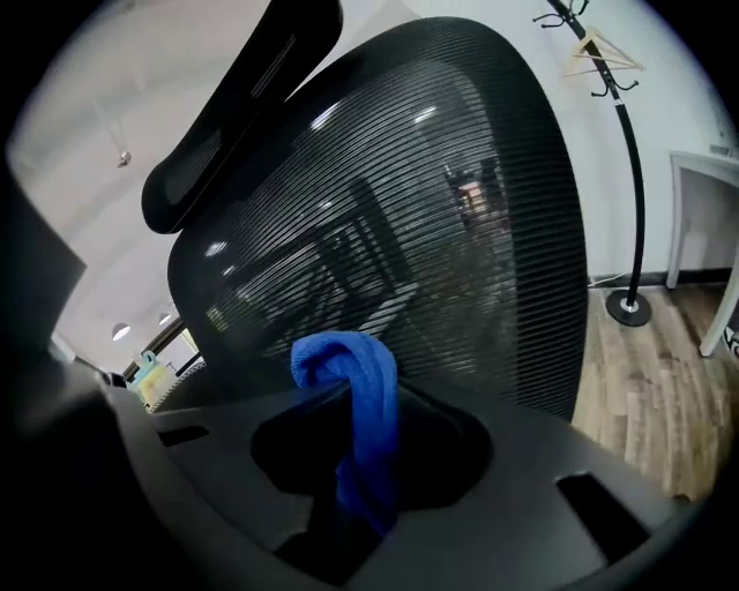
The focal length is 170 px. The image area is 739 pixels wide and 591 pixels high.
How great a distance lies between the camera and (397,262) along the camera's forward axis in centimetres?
12.1

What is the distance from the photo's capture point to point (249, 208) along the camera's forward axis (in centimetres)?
14.2

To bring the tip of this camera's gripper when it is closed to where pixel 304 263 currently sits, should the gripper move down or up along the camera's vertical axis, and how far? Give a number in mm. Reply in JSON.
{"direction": "up", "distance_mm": 78}

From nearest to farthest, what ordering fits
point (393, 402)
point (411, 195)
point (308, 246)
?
point (393, 402) → point (411, 195) → point (308, 246)

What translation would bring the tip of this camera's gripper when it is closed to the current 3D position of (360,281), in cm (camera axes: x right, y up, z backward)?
(-0.3, 6.2, -2.4)

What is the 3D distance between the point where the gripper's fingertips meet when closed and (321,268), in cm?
8.7

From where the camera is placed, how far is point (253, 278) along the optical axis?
6.29 inches

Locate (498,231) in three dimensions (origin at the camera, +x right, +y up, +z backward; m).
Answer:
(0.082, 0.041, -0.097)

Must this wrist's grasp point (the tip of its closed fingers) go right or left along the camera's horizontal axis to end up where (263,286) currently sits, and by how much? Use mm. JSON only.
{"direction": "left", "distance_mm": 103}

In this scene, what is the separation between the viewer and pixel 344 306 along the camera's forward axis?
0.453ft

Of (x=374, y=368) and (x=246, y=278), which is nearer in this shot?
(x=374, y=368)

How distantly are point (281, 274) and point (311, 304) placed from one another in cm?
4.1

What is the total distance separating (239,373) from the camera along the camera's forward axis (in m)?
0.209

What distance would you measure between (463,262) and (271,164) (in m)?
0.184

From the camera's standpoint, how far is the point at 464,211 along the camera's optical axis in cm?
10.0

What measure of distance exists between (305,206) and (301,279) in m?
0.062

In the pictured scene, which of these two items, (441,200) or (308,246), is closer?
(441,200)

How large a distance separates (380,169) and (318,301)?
11.4cm

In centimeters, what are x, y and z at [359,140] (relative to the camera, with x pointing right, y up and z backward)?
(-1.1, 11.4, -10.5)

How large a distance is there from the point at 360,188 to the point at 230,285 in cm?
18.4

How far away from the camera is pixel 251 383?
0.206 meters

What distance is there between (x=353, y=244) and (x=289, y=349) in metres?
0.125

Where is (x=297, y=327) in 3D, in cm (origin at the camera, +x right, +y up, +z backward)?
(-7.3, -3.2, -15.6)

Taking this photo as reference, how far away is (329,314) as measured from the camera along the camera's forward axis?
0.470 feet

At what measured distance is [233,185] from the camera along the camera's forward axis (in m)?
0.140

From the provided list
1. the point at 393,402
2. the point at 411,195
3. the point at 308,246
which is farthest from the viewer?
the point at 308,246
